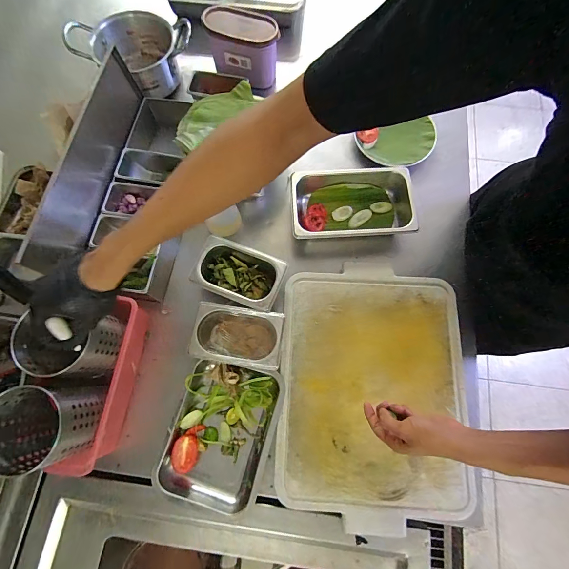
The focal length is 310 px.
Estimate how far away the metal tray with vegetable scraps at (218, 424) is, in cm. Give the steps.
Opposite edges: (240, 367), (199, 506)
Real span ≈ 27.1 cm
Apparent span = sqrt((240 - 199)^2 + (506 - 367)^2) = 145 px
Depth = focal length * real span / apparent span = 310 * 27.1 / 145 = 57.9 cm
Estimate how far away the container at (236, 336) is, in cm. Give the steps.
Opposite edges: (193, 329), (280, 342)
Real span ≈ 17.7 cm
Apparent span = sqrt((280 - 193)^2 + (342 - 329)^2) = 88 px
Depth = focal length * real span / apparent span = 310 * 17.7 / 88 = 62.4 cm
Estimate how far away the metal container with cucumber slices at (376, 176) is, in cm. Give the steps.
Opposite edges: (290, 206), (413, 199)
Real span ≈ 27.7 cm
Apparent span = sqrt((413 - 290)^2 + (206 - 199)^2) = 123 px
Depth = focal length * real span / apparent span = 310 * 27.7 / 123 = 69.8 cm
